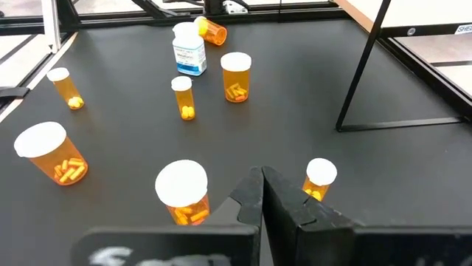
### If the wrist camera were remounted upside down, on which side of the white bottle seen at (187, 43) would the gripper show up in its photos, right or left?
Left.

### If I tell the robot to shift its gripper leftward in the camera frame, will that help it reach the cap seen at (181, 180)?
Yes.

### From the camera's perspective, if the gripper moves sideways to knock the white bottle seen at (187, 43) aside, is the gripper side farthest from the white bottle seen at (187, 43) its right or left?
Right.

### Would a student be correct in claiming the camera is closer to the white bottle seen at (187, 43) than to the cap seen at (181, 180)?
No.

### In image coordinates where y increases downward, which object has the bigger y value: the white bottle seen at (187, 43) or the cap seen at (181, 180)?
The cap.

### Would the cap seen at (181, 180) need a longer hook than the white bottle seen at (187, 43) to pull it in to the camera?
No.

